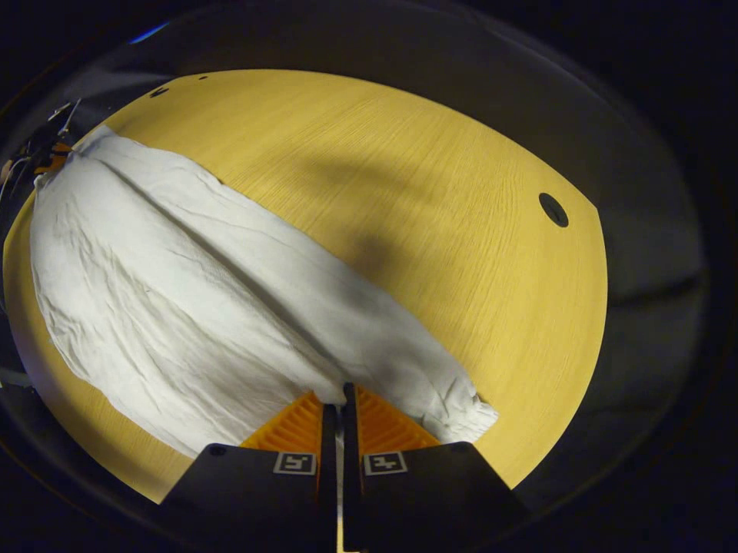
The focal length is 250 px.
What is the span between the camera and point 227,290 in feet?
0.420

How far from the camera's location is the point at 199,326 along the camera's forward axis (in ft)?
0.402

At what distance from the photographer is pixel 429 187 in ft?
0.649

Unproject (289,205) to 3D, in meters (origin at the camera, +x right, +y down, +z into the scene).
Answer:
(-0.057, -0.060, 0.166)

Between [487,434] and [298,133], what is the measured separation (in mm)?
344

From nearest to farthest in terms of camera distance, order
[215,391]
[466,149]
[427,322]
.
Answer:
[215,391] → [427,322] → [466,149]

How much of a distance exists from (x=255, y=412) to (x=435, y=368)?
0.367 ft

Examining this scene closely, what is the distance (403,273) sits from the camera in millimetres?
164

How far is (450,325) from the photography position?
15.9 cm

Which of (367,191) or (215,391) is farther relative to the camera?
(367,191)

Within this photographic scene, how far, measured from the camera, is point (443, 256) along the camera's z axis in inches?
6.93

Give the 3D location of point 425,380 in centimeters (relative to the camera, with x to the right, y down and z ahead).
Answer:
(3.6, 7.0, 13.5)

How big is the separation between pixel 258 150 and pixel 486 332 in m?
0.255

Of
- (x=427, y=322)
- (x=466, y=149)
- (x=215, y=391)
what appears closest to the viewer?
(x=215, y=391)

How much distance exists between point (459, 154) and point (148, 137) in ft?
1.266

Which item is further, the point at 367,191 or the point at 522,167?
the point at 522,167

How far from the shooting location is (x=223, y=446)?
0.181 ft

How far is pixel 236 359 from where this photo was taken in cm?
12.1

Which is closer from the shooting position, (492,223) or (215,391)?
(215,391)

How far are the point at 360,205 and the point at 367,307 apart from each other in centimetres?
8.7

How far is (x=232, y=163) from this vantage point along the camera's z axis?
172mm

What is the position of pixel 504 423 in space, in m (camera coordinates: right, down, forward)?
(0.118, 0.132, 0.145)

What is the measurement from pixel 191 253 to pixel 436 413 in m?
0.197
